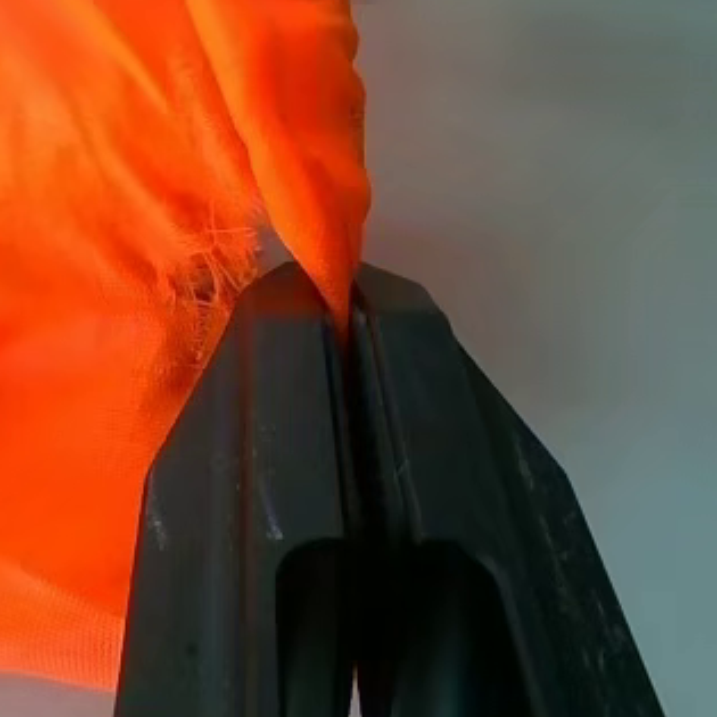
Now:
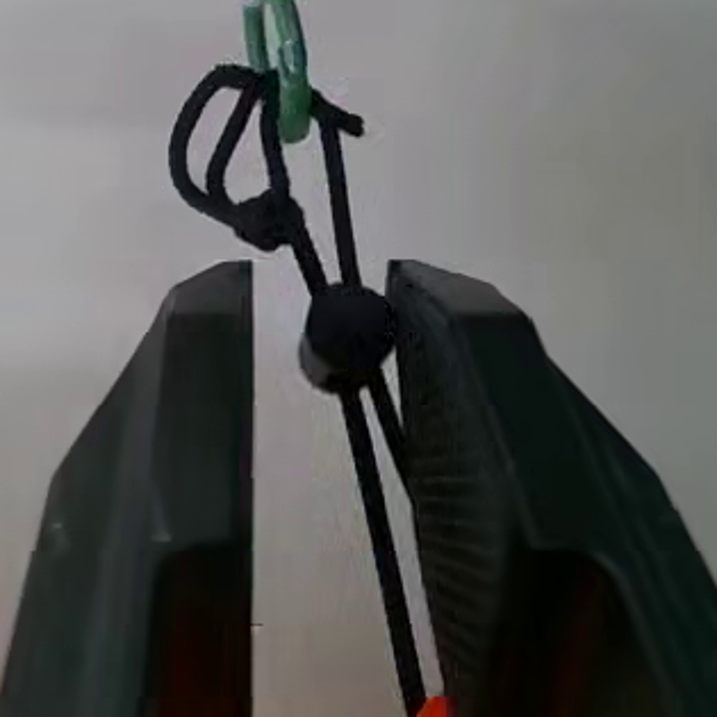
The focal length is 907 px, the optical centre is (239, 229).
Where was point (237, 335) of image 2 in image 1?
on the gripper
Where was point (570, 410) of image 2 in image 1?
on the gripper
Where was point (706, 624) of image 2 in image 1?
on the gripper
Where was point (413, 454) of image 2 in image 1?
on the gripper
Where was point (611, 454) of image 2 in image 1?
on the gripper
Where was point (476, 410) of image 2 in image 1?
on the gripper
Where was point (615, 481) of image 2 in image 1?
on the gripper
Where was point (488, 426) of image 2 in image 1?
on the gripper
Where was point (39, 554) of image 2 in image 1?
on the gripper
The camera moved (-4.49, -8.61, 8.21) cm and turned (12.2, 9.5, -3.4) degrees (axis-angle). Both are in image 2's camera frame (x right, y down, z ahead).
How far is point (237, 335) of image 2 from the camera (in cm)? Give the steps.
Match in image 1: it moves with the camera, so can't triangulate
Depth ~ 7.9 cm
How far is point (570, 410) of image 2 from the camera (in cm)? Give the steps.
Match in image 1: it moves with the camera, so can't triangulate
Depth ~ 7.0 cm
